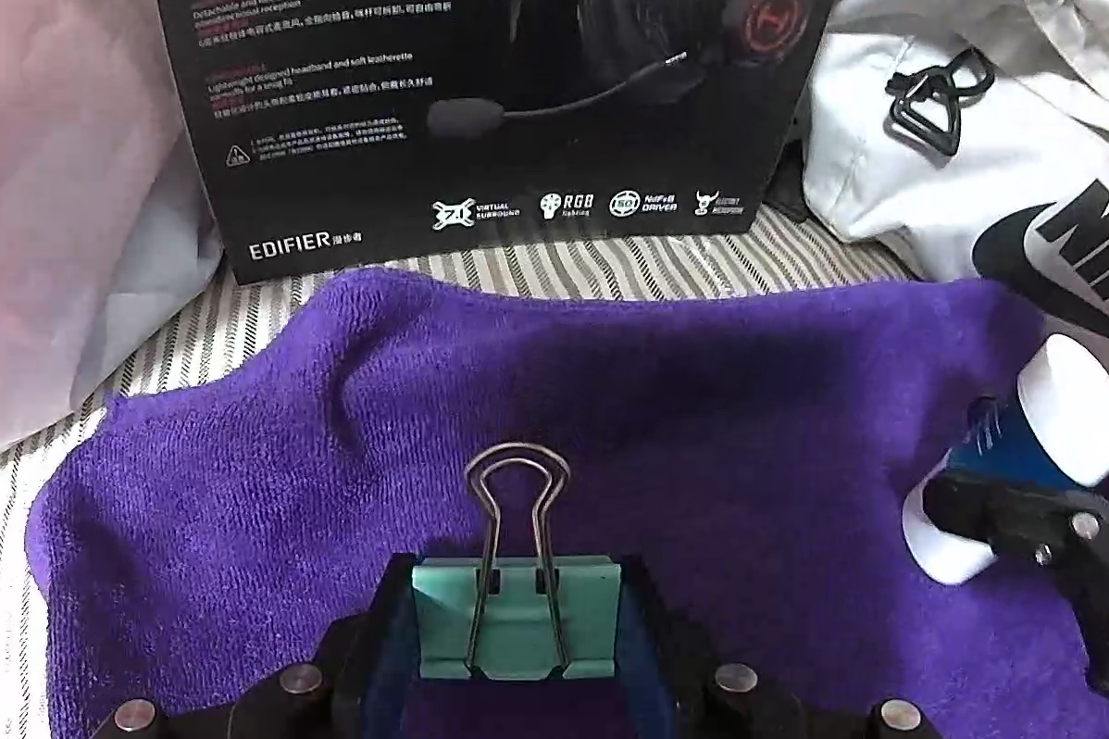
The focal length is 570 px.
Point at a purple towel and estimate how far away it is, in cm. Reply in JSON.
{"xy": [748, 444], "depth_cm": 15.0}
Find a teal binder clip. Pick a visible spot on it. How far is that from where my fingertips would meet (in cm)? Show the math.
Where the fingertips would meet: pixel (515, 572), depth ≈ 13.1 cm
Teal binder clip: pixel (517, 616), depth ≈ 10.6 cm
Forward = object depth - fingertip depth = 10.6 - 13.1 = -2.5 cm
Right of the fingertips ≈ 0.0 cm
Down from the fingertips ≈ 0.2 cm
Total distance = sqrt(forward^2 + right^2 + down^2) = sqrt((-2.5)^2 + 0.0^2 + 0.2^2) = 2.5 cm
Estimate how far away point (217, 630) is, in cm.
10.9
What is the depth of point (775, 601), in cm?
12.7
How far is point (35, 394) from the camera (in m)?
0.124
